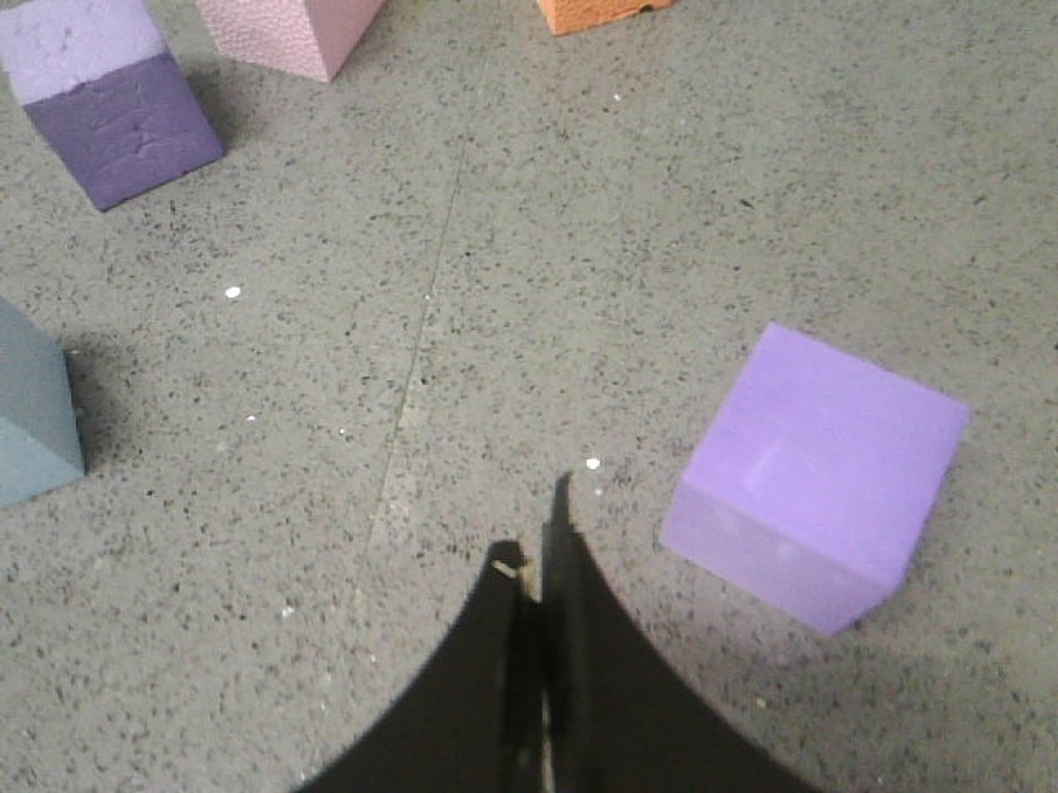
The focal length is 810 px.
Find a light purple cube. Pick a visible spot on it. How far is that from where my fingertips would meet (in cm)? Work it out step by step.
Where the fingertips would meet: pixel (544, 600), depth ≈ 11.7 cm
Light purple cube: pixel (814, 473), depth ≈ 21.9 cm
Forward = object depth − fingertip depth = 21.9 − 11.7 = 10.2 cm
Right of the fingertips ≈ 7.5 cm
Down from the fingertips ≈ -0.6 cm
Total distance = √(forward² + right² + down²) = √(10.2² + 7.5² + (-0.6)²) = 12.7 cm
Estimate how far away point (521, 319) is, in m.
0.318
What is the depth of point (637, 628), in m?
0.087
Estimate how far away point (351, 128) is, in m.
0.370
